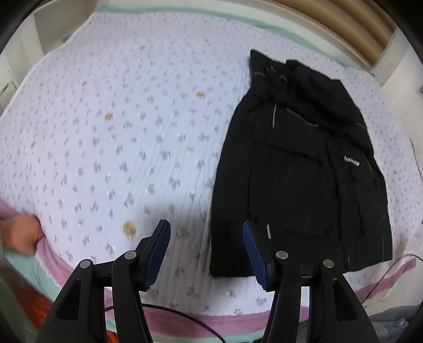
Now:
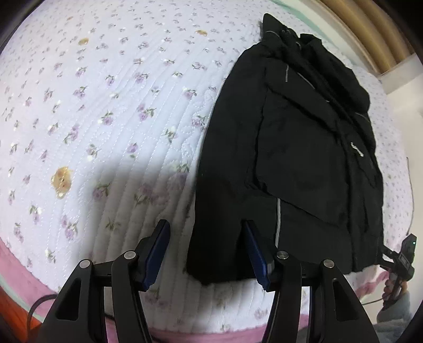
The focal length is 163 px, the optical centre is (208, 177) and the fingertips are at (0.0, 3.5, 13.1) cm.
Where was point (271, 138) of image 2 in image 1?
[259, 186]
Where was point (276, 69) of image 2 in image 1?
[262, 120]
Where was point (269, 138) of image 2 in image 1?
[257, 186]
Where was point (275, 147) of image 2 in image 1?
[261, 191]
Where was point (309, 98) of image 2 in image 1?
[293, 136]
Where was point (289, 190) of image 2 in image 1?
[276, 218]
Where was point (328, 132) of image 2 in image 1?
[312, 161]
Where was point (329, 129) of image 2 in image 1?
[312, 158]
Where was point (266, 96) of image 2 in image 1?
[253, 152]
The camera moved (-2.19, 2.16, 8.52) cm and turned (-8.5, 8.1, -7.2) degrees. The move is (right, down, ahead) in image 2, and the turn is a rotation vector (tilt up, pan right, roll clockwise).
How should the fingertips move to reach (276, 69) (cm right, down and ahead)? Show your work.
Same point in image 1: (262, 120)
Lens distortion: too large to triangulate
Estimated depth ≈ 19.5 cm
Right of the camera ≈ 10.5 cm
Down from the camera ≈ -16.8 cm
From the fingertips = (right, down, depth) - fingertips = (10.5, -16.8, 19.5) - (0.0, 3.5, 13.1) = (10.5, -20.3, 6.4) cm
Between the fingers? no
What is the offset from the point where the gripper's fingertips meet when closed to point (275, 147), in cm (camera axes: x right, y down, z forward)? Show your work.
Same point in image 1: (261, 191)
Lens distortion: small
With the camera's turn undone = (261, 191) rotated by (8.5, -8.1, 7.2) degrees = (236, 172)
Disparity in x = 236 - 275 = -39 px
Pixels from centre = 236 - 208 = 28 px
Depth = (focal length × move right - pixels from centre × move ahead) / disparity = (163 × (-2.19) - 28 × 8.52) / (-39) = (-356.97 - 238.56) / (-39) = -595.53 / (-39) = 15.3 cm
Right of the camera ≈ 6.8 cm
Down from the camera ≈ -3.1 cm
From the fingertips = (right, down, depth) - fingertips = (6.8, -3.1, 15.3) - (0.0, 3.5, 13.1) = (6.8, -6.6, 2.2) cm
Between the fingers? no
